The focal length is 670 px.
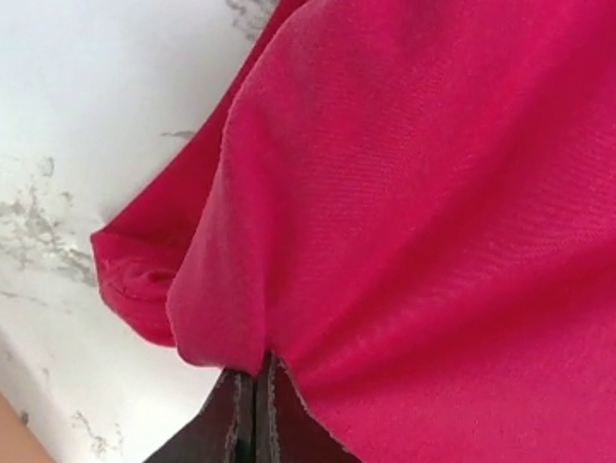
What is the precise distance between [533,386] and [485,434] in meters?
0.019

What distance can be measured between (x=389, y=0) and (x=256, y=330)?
0.079 metres

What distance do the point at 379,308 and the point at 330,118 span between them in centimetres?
5.2

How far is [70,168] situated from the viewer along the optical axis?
222 mm

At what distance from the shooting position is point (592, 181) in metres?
0.169

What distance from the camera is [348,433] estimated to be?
18.5 centimetres

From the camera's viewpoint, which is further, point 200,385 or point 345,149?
point 200,385

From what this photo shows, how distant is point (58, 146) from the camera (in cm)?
22.1

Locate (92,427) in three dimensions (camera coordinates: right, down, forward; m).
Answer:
(-0.080, 0.073, 0.238)

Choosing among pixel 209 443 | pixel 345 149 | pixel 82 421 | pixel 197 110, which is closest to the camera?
pixel 209 443

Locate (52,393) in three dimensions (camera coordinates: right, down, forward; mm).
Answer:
(-95, 60, 237)

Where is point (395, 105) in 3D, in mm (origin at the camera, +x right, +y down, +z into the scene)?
(20, -29, 159)

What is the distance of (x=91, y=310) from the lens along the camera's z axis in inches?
9.05

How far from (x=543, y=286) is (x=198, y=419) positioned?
11.2 cm

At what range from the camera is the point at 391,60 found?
0.156 m

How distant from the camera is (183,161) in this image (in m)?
0.208

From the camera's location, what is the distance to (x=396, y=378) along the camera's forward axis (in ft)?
0.602

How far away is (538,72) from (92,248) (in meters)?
0.142

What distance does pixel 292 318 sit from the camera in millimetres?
162

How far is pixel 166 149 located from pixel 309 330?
0.282 feet

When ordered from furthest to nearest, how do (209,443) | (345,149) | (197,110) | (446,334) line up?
(197,110) > (446,334) > (345,149) > (209,443)

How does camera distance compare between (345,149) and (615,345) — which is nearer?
(345,149)
